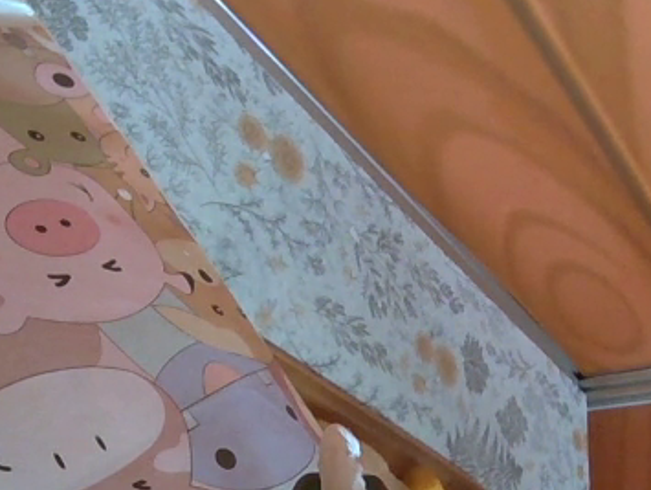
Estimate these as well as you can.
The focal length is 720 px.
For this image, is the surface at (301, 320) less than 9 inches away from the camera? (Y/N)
N.

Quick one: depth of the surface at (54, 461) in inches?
6.9 inches.

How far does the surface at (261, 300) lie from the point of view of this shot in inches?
19.8 inches.

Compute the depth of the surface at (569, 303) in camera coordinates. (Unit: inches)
34.6 inches.

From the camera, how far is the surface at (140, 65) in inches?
18.5 inches.

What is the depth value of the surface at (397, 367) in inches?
24.2 inches.

